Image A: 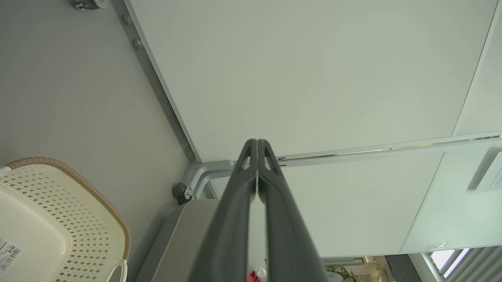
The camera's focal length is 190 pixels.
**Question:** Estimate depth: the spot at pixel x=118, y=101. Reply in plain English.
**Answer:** The depth of the spot at pixel x=118, y=101 is 0.626 meters.

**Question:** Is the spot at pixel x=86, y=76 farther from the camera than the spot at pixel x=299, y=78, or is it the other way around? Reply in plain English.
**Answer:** When the spot at pixel x=86, y=76 and the spot at pixel x=299, y=78 are compared by camera distance, the farther is the spot at pixel x=299, y=78.

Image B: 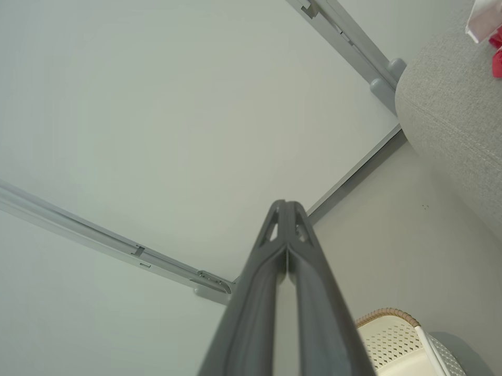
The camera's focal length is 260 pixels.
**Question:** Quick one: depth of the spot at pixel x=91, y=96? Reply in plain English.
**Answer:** Relative to the camera, the spot at pixel x=91, y=96 sits at a depth of 0.744 meters.

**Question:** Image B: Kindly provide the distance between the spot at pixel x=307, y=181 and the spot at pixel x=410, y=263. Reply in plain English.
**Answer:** Straight-line distance, the spot at pixel x=307, y=181 to the spot at pixel x=410, y=263: 0.397 meters.

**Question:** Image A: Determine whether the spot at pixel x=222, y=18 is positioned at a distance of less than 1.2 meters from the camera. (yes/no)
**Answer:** yes

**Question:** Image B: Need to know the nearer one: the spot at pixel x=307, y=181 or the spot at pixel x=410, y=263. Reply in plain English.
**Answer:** Of the spot at pixel x=307, y=181 and the spot at pixel x=410, y=263, the camera is closer to the spot at pixel x=410, y=263.

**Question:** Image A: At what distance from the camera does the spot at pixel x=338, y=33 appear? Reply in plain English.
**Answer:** Along the camera's viewing axis, the spot at pixel x=338, y=33 is 0.607 meters out.

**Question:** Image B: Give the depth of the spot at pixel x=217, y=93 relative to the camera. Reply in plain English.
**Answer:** Looking through the camera, the spot at pixel x=217, y=93 is about 0.719 meters away.

